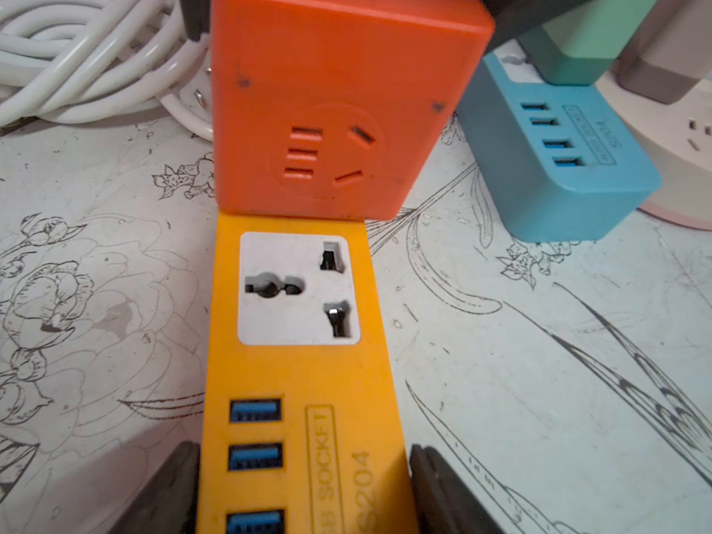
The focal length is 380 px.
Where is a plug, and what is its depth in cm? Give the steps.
Location: (342, 84)
Edges: (211, 70), (474, 70)
Size in pixels = 474 - 211 = 263 px
Real size: about 5.4 cm
Depth = focal length * real size / size in pixels = 380 * 5.4 / 263 = 7.8 cm
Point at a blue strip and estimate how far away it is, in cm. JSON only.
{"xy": [558, 165], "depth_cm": 14.5}
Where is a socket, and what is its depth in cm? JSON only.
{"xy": [300, 388], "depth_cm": 8.4}
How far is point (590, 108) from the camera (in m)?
0.160
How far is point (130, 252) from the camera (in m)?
0.145
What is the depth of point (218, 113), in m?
0.082
